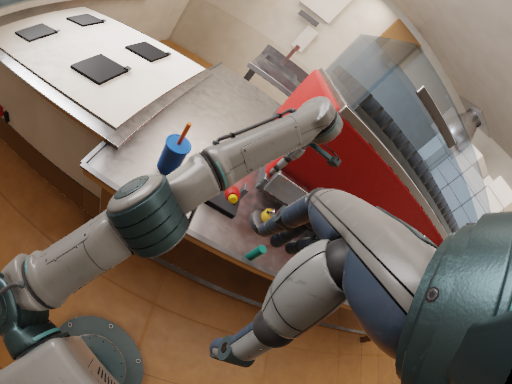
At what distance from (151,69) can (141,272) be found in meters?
1.218

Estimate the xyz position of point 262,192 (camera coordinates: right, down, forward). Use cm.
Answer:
(3.0, 0.2, 102.1)

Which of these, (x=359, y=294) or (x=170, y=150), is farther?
(x=170, y=150)

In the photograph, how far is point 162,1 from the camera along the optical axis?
224.7 cm

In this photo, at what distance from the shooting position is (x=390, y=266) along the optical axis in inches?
2.09

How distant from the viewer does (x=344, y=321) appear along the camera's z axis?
1.984 metres

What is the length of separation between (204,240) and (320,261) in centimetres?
65.5

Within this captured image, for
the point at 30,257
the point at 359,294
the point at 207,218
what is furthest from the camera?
the point at 207,218

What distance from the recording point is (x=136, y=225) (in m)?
0.220

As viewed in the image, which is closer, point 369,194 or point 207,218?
point 207,218

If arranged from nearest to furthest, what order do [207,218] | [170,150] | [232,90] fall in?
[170,150] < [207,218] < [232,90]

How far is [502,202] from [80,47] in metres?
4.069

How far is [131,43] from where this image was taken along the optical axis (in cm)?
103.4

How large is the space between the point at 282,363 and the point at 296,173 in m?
1.470

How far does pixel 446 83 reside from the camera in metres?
2.968

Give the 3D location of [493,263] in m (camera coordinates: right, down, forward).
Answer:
(0.047, 0.014, 0.023)

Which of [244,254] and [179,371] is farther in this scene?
[179,371]

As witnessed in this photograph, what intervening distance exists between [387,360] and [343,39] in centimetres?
510.7

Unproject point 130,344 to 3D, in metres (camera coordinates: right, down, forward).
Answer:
(-0.693, 0.842, 0.872)

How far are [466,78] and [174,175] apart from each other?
464.1 cm

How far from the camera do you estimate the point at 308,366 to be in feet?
4.701

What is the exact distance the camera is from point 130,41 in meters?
1.041

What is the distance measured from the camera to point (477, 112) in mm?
1867
